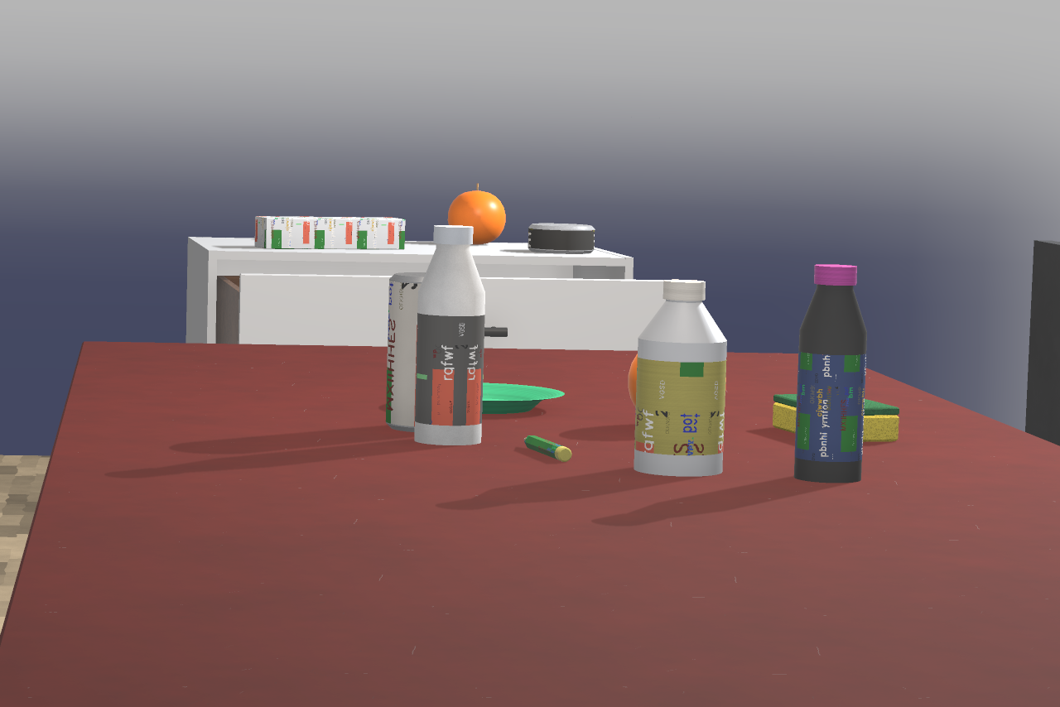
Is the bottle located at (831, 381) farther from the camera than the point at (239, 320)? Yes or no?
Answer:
no
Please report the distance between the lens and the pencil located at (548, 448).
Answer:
2.06 m
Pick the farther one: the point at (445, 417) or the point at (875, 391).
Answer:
the point at (875, 391)
